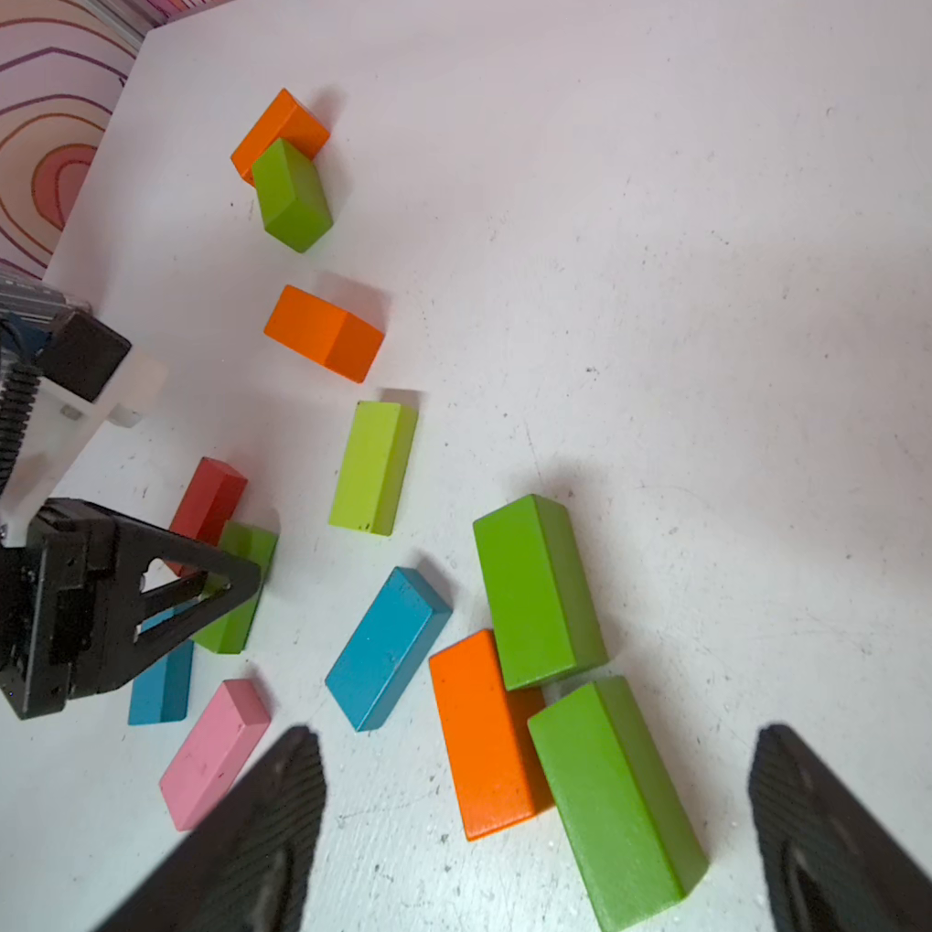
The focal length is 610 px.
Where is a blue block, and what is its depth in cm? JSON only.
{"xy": [399, 628], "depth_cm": 26.7}
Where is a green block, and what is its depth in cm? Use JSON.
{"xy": [630, 834], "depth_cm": 18.7}
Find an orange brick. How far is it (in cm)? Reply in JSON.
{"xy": [289, 122], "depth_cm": 40.5}
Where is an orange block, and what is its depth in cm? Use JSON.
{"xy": [484, 716], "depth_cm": 22.0}
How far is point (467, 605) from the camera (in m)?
0.269
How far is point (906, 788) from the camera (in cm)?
18.1
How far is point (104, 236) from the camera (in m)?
0.557
